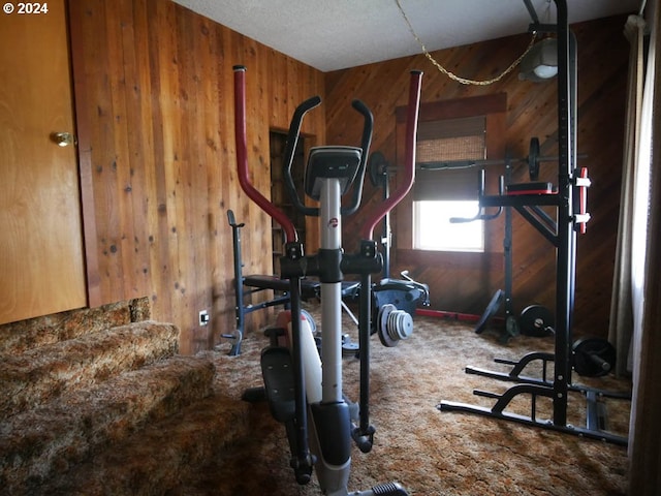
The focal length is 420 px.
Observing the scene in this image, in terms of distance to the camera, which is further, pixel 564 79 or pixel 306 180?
pixel 564 79

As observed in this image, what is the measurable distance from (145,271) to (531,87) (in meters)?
3.73

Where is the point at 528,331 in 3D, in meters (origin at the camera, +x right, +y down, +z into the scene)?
(1.70, 0.71, 3.62)

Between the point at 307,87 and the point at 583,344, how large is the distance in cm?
367

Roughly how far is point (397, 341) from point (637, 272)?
5.40 feet

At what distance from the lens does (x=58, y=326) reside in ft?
7.69

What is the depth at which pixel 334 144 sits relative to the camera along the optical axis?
197 inches

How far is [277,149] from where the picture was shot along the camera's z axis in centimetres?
536

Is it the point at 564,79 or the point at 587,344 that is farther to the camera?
the point at 587,344

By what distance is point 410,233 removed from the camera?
15.3ft

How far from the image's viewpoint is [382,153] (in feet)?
15.5

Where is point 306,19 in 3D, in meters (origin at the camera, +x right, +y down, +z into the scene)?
(-0.20, -1.91, 3.53)

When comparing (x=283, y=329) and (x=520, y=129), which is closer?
(x=283, y=329)

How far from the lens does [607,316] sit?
3.73m

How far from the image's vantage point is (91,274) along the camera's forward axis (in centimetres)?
256

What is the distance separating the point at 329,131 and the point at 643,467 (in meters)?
4.33

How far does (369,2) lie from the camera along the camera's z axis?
3273 mm

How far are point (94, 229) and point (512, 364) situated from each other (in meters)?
2.92

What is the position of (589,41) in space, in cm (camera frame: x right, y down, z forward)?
(226, -180, 368)

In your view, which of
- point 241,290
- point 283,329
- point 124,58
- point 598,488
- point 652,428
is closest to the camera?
point 652,428

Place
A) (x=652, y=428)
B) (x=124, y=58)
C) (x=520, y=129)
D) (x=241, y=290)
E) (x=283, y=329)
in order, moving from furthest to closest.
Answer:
(x=520, y=129), (x=241, y=290), (x=124, y=58), (x=283, y=329), (x=652, y=428)

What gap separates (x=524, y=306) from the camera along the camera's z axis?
4117mm

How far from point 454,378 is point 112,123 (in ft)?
9.22
